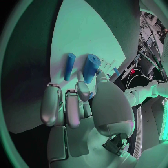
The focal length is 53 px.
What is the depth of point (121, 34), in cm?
12.0
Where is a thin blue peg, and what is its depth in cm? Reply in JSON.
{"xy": [68, 66], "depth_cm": 8.7}
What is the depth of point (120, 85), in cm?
213.4
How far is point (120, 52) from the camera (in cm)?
19.6
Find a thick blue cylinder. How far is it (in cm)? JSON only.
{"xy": [90, 68], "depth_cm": 11.2}
